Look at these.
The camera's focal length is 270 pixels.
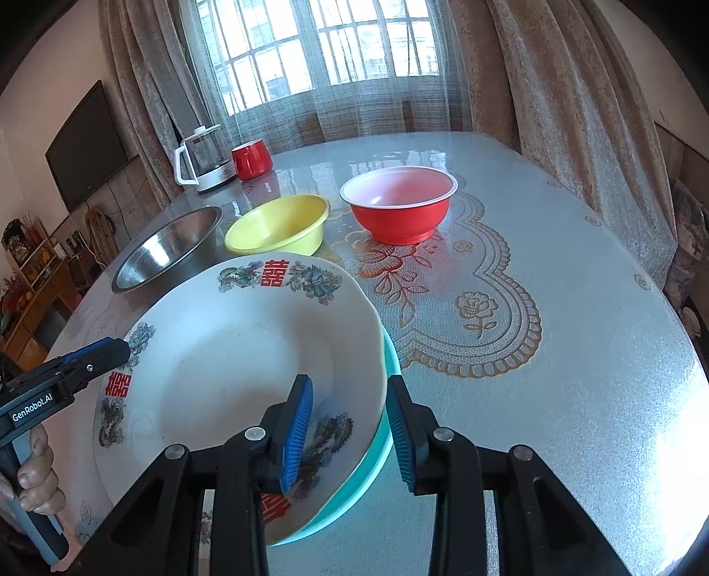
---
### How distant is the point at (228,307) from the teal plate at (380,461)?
I get 14.9 centimetres.

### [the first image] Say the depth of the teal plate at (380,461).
I'd say 11.7 centimetres.

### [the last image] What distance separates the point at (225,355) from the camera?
That's 17.5 centimetres.

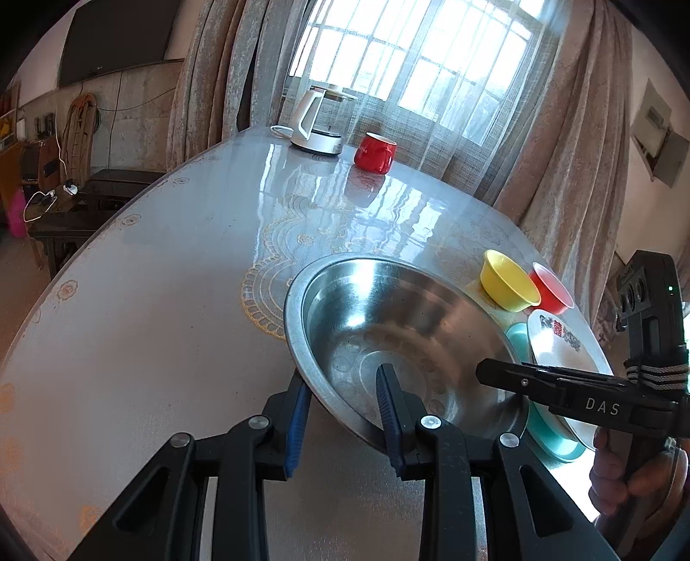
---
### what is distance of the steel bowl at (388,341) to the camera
Roughly 20.0 centimetres.

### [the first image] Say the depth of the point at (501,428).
Roughly 12.6 centimetres from the viewpoint.

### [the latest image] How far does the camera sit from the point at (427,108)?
It's about 85.3 centimetres away.

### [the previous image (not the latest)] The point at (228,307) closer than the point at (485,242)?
yes

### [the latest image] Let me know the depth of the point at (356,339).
Its depth is about 19.1 centimetres.

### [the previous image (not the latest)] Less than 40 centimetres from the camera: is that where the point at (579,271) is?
yes

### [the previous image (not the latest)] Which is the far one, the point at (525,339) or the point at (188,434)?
The point at (525,339) is deeper.

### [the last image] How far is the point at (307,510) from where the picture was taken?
Approximately 11.6 centimetres.

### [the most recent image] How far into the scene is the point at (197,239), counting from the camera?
Around 24.0 centimetres.

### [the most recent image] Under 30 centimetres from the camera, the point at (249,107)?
no

